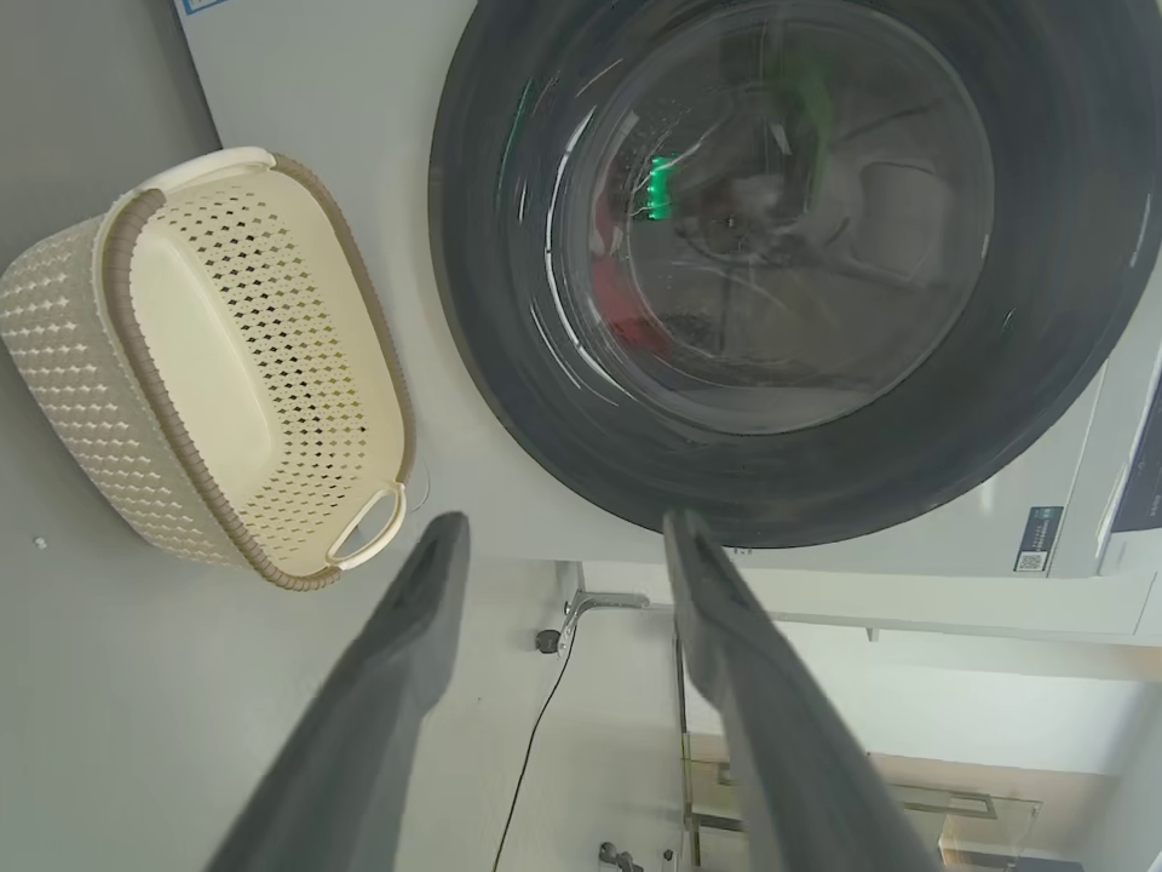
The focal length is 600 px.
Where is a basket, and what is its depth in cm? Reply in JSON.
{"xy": [193, 322], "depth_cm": 46.0}
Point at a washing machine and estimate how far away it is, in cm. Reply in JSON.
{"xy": [843, 268], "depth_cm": 41.8}
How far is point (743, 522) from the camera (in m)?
0.473
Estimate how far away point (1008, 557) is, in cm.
44.4
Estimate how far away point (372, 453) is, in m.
0.525
